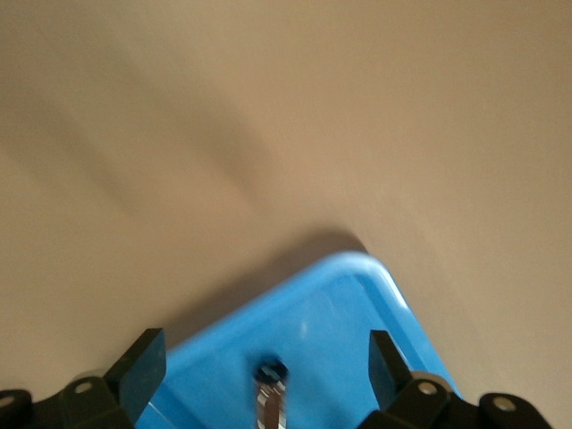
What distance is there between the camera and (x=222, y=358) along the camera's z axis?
0.30 m

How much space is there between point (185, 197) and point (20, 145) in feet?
0.38

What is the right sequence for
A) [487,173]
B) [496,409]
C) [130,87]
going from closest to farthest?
[496,409] < [130,87] < [487,173]

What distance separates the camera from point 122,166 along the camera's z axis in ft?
0.81

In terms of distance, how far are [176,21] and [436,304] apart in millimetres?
300

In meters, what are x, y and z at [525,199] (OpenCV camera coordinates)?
(0.196, -0.015, 0.283)

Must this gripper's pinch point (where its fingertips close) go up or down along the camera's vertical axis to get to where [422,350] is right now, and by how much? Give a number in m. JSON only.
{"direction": "down", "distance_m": 0.045}

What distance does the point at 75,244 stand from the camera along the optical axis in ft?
0.85

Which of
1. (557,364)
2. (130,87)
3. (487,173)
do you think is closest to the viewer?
(130,87)

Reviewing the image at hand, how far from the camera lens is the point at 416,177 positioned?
0.27 m

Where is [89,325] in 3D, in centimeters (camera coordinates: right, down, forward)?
(-16.3, 8.8, 28.1)

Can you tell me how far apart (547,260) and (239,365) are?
0.939 ft

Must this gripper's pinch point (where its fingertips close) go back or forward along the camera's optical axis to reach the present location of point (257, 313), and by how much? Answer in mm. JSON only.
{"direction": "forward", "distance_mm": 91}

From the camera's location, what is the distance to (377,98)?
24.8cm

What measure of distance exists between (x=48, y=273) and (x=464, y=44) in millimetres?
351

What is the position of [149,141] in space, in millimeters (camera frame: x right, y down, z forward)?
(-98, -54, 243)

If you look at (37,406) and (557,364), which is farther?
(557,364)

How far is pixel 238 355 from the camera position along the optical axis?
300mm

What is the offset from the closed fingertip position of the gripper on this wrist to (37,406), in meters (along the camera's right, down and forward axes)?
(-0.065, -0.006, -0.062)

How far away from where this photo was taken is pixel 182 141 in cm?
24.5

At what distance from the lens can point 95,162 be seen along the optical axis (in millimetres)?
244

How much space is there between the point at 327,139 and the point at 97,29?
6.56 inches

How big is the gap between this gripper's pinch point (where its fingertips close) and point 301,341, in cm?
14.6

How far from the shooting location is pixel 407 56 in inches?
9.51

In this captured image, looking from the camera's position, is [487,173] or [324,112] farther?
[487,173]

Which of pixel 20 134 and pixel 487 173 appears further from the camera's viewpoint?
pixel 487 173

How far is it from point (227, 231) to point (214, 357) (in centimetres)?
11.6
